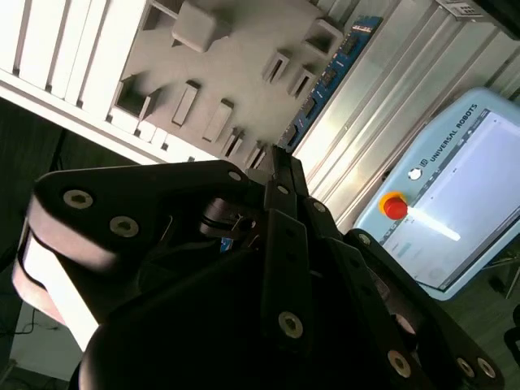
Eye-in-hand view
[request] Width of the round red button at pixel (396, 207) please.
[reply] 31mm
